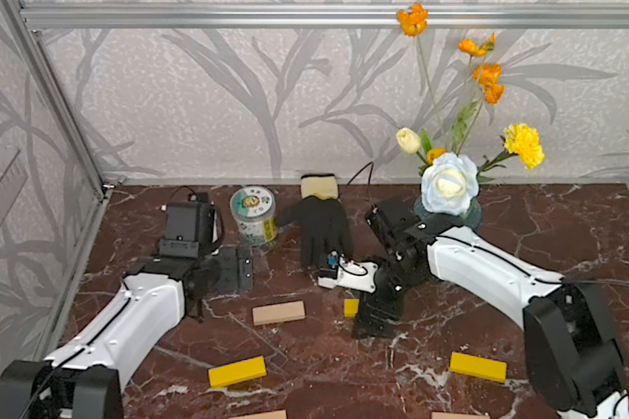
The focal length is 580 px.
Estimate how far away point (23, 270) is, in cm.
101.3
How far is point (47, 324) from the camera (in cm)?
107.1
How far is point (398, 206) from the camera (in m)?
0.84
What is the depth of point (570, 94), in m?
1.12
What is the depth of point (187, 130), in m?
1.17
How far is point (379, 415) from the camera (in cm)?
91.3
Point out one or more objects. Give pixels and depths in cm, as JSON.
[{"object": "green tin can", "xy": [253, 207], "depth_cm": 108.4}]
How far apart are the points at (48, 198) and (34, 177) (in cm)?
5.1
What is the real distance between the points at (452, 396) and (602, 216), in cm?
53.0
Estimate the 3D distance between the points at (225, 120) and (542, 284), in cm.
75.4
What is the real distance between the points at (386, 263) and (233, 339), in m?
0.32
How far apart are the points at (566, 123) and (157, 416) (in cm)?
94.4
